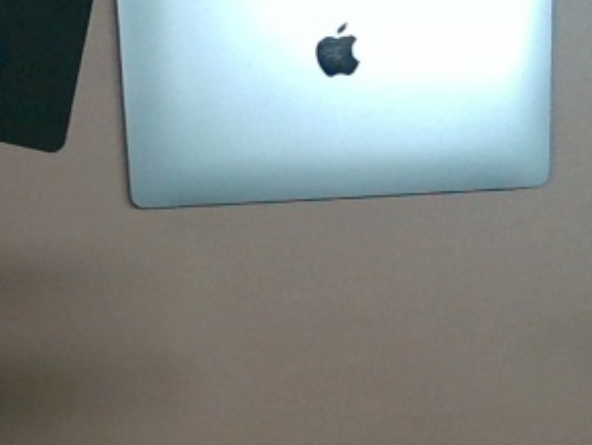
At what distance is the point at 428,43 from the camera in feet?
1.894

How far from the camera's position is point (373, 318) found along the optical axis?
0.610 m

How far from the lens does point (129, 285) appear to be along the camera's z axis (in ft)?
1.908

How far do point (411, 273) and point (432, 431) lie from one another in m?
0.127

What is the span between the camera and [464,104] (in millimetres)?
588

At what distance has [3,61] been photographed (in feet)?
1.781

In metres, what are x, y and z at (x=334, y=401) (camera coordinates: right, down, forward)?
(0.028, 0.137, 0.617)

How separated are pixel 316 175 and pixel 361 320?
11.6cm

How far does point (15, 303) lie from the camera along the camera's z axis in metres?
0.572

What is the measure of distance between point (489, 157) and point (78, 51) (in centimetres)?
30.5

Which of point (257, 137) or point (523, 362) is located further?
point (523, 362)

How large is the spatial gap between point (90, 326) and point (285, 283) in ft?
0.495

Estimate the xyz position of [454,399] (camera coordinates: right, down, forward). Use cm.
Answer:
(11.8, 13.5, 62.9)

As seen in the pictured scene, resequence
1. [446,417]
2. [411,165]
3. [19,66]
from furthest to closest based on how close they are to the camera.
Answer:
[446,417]
[411,165]
[19,66]

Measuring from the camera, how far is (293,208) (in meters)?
0.589

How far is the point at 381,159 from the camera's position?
1.924ft

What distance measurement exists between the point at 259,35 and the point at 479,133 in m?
0.172

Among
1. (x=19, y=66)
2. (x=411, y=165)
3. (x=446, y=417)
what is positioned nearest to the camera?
(x=19, y=66)

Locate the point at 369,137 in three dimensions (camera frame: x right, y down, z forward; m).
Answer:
(0.050, -0.061, 0.582)

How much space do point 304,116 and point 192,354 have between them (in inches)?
7.74

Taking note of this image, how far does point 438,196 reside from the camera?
23.67 inches

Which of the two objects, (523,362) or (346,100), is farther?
(523,362)
